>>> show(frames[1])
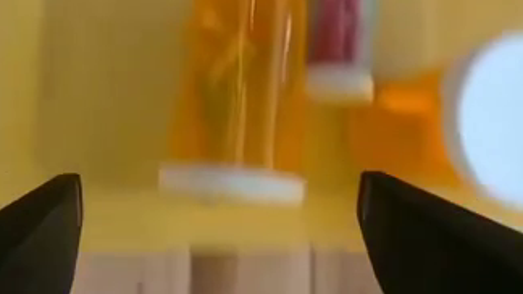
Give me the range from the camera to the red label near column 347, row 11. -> 17.9 cm.
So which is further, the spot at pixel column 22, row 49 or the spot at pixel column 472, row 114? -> The spot at pixel column 22, row 49.
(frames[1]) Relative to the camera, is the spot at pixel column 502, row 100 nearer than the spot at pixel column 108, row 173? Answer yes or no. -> Yes.
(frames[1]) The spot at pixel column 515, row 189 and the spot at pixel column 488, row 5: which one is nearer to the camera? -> The spot at pixel column 515, row 189.
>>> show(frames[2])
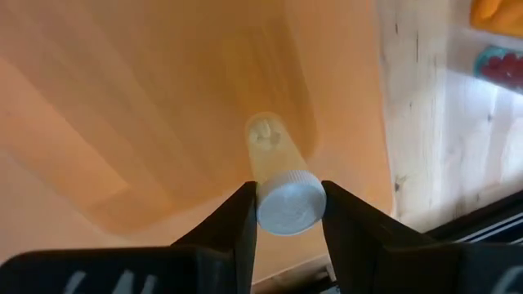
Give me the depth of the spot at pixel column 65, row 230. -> 17.5 cm.
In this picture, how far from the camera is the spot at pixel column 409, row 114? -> 18.2 cm.
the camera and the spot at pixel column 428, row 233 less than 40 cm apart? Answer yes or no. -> Yes.
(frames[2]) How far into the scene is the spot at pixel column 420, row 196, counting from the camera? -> 23.6 cm.
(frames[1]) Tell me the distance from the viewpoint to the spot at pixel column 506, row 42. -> 13.9 cm.
